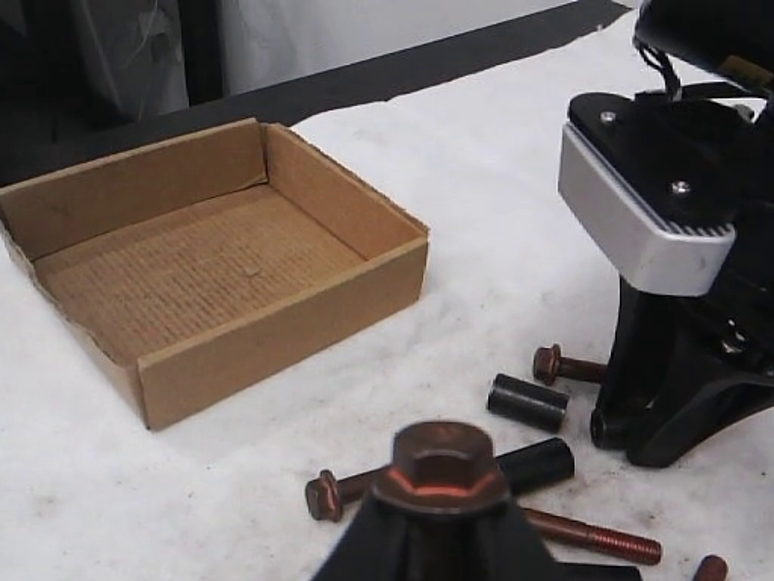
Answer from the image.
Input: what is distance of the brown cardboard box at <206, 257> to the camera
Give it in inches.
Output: I'd say 16.0 in.
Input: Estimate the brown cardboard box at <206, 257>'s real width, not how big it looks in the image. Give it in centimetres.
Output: About 16.2 cm.
